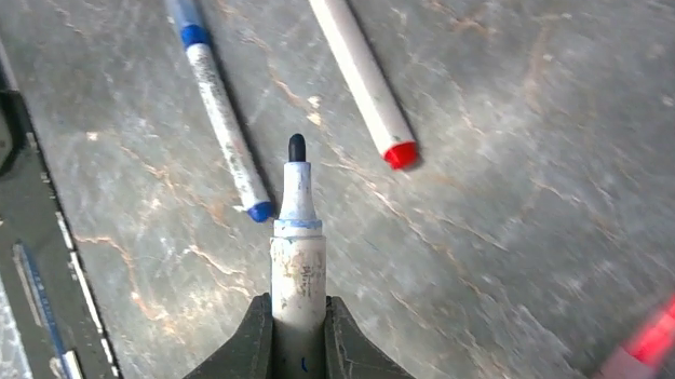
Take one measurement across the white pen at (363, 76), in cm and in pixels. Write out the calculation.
Actual span ~ 1.3 cm
Edge pixels: (347, 84), (379, 69)
Apparent span = sqrt((379 - 347)**2 + (84 - 69)**2) = 35 px
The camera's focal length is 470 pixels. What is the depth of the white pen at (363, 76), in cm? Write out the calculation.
Distance = focal length * actual span / apparent span = 470 * 1.3 / 35 = 17.5 cm
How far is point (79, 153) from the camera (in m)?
0.312
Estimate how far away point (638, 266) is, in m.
0.139
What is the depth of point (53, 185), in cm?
33.7
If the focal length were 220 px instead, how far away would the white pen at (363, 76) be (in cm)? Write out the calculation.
Distance = focal length * actual span / apparent span = 220 * 1.3 / 35 = 8.2 cm
